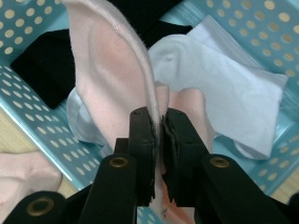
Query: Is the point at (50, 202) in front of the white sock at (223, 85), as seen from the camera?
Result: Yes.
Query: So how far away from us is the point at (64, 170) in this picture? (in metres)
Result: About 0.160m.
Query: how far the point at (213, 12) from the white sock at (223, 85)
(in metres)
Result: About 0.081m.
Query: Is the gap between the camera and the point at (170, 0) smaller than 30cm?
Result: Yes.
